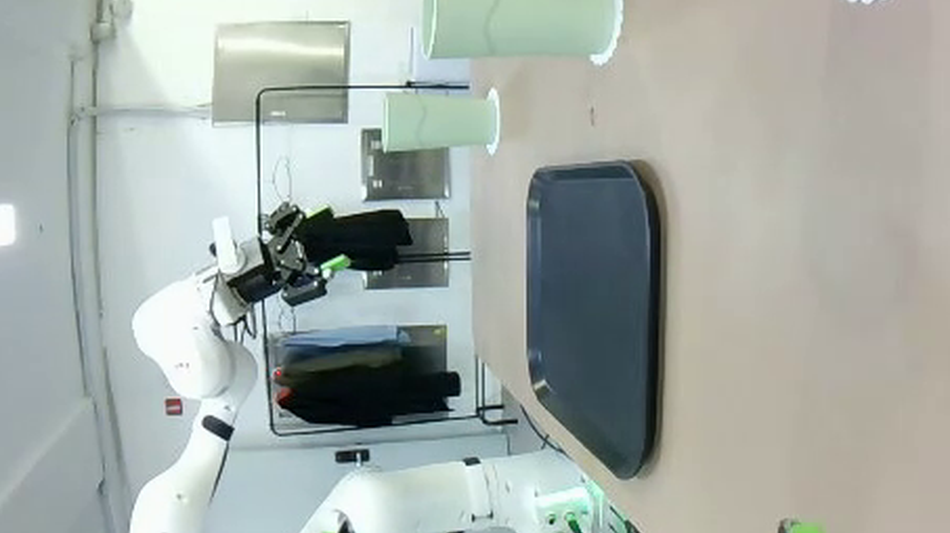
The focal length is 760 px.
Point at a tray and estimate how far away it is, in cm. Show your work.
Pixel: (596, 315)
Edge pixels: (594, 162), (594, 456)
Span in the image = 456 - 162 = 294 px
Actual span: about 26.7 cm
Depth = focal length * actual span / span in the image = 760 * 26.7 / 294 = 69.0 cm
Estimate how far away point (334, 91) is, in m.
4.162
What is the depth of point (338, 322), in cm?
437.2
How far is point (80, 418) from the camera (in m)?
3.612
